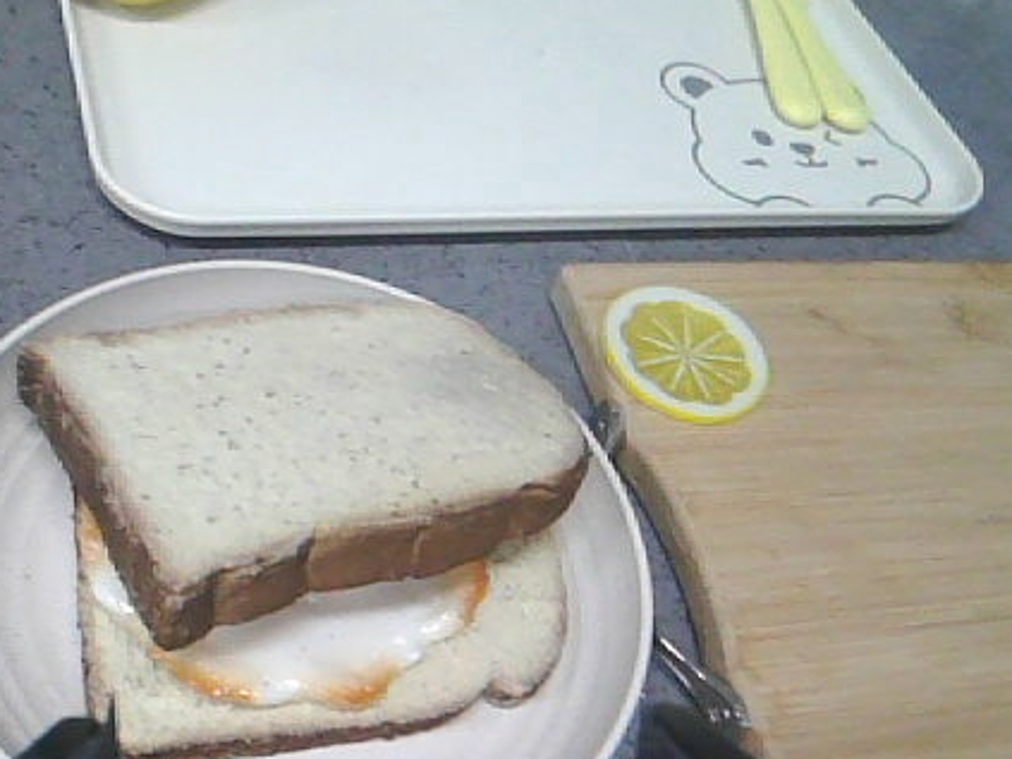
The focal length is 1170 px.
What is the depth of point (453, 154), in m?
0.46
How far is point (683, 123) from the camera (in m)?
0.51
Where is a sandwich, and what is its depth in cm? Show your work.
Location: (324, 492)
Endpoints: (77, 556), (575, 491)
Size in the image = √((575 - 77)² + (556 - 491)²) = 502 px
Real size ≈ 13.1 cm
Distance = focal length × real size / size in the image = 1170 × 13.1 / 502 = 30.5 cm
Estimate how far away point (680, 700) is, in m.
0.34
